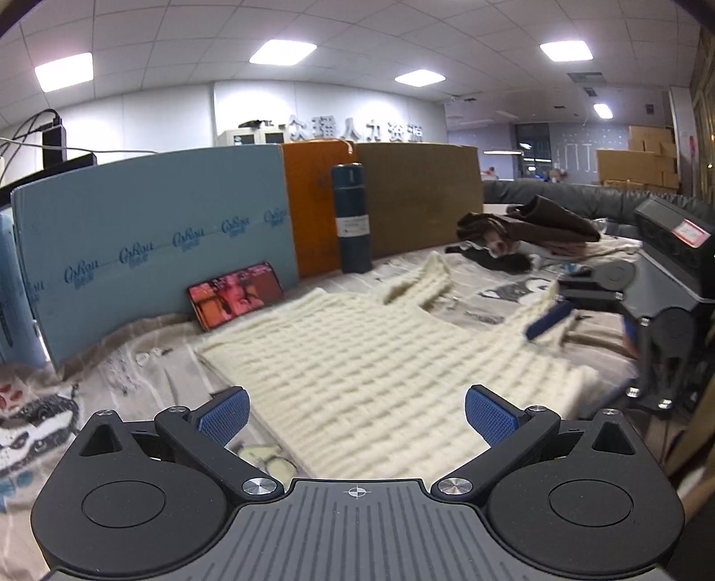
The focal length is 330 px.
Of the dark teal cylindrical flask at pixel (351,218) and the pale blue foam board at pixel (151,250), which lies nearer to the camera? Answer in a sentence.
Weighing the dark teal cylindrical flask at pixel (351,218) against the pale blue foam board at pixel (151,250) for camera distance, the nearer is the pale blue foam board.
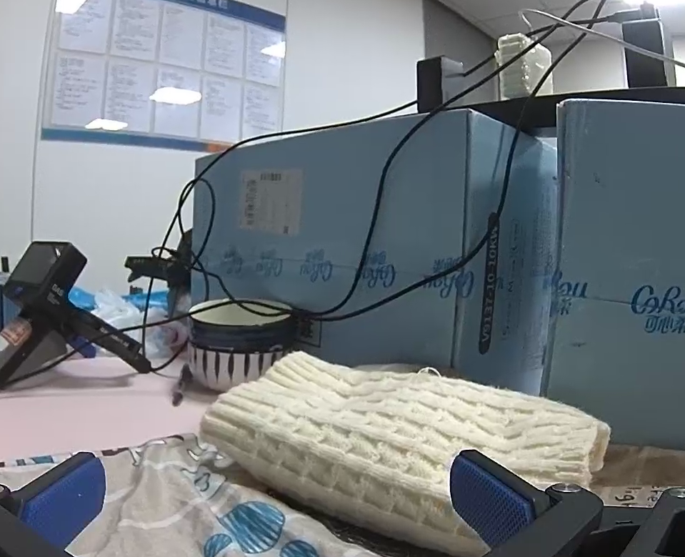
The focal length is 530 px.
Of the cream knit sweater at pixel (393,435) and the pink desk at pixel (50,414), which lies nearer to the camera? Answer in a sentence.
Weighing the cream knit sweater at pixel (393,435) against the pink desk at pixel (50,414) for camera distance, the nearer is the cream knit sweater.
